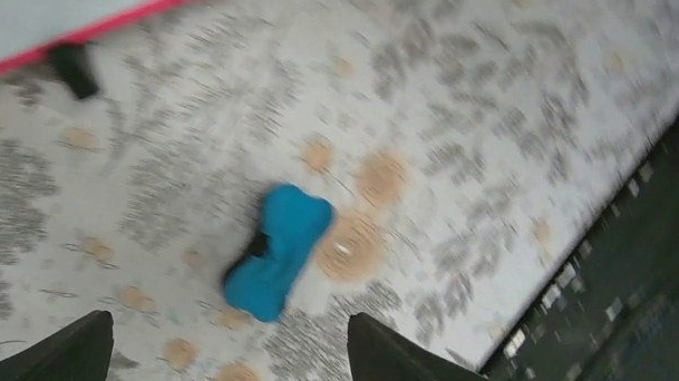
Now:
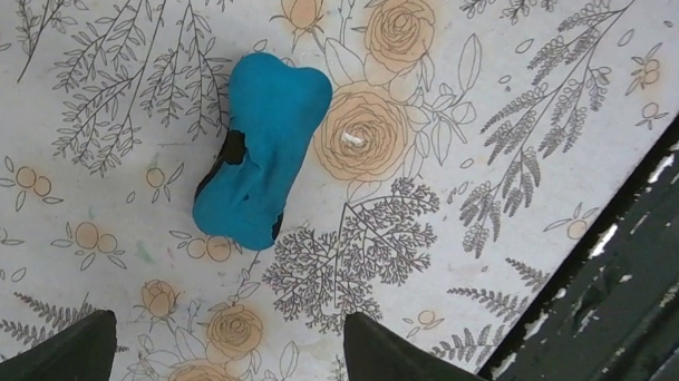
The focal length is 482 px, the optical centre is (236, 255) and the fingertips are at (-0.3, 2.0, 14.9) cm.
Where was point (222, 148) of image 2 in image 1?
[250, 244]
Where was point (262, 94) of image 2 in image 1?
[285, 210]
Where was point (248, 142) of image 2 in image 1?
[270, 242]
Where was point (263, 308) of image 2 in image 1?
[261, 370]
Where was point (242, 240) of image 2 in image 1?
[257, 313]
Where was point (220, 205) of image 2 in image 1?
[245, 286]
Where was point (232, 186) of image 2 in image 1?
[255, 272]
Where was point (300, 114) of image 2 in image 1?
[310, 228]
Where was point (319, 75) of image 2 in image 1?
[325, 202]
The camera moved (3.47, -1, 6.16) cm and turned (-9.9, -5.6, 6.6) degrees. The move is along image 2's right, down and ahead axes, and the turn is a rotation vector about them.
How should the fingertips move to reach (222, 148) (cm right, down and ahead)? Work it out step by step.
Same point in image 1: (250, 244)
Lens distortion: small
Corrected for the turn = (250, 244) rotated by (9.9, 5.6, -6.6) degrees = (292, 155)
Parallax in x = 292 - 222 = 70 px
Pixels from centre = 292 - 236 = 56 px
Depth = (focal length * move right - pixels from centre * move ahead) / parallax = (482 * 3.47 - 56 * 6.16) / 70 = (1672.54 - 344.96) / 70 = 1327.58 / 70 = 19.0 cm
Right of the camera = (x - centre x) * depth / focal length = (222 - 236) * 19.0 / 482 = -0.6 cm
Down from the camera = (y - centre y) * depth / focal length = (148 - 255) * 19.0 / 482 = -4.2 cm
From the fingertips = (right, down, depth) - fingertips = (-0.6, -4.2, 19.0) - (-0.3, 2.0, 14.9) = (-0.3, -6.2, 4.1) cm
If I closed now, would that point be between the fingertips? no
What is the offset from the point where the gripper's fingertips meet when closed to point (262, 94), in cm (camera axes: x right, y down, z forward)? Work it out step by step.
Same point in image 1: (285, 210)
Lens distortion: small
Corrected for the turn = (285, 210) rotated by (9.9, 5.6, -6.6) degrees = (325, 114)
Parallax in x = 325 - 262 = 63 px
Pixels from centre = 325 - 236 = 89 px
Depth = (focal length * move right - pixels from centre * move ahead) / parallax = (482 * 3.47 - 89 * 6.16) / 63 = (1672.54 - 548.24) / 63 = 1124.3 / 63 = 17.8 cm
Right of the camera = (x - centre x) * depth / focal length = (262 - 236) * 17.8 / 482 = 1.0 cm
Down from the camera = (y - centre y) * depth / focal length = (94 - 255) * 17.8 / 482 = -5.9 cm
From the fingertips = (right, down, depth) - fingertips = (1.0, -5.9, 17.8) - (-0.3, 2.0, 14.9) = (1.3, -7.9, 2.9) cm
If I closed now, would that point be between the fingertips? no
